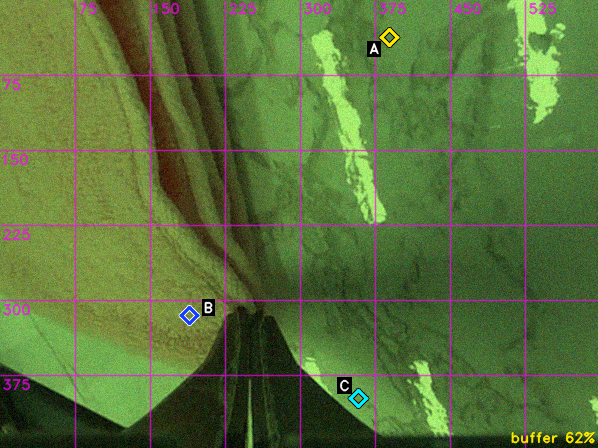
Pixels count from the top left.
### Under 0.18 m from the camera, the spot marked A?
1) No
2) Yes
2) Yes

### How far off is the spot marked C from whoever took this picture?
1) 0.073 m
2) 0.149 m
2) 0.149 m

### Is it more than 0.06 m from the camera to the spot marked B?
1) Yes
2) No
1) Yes

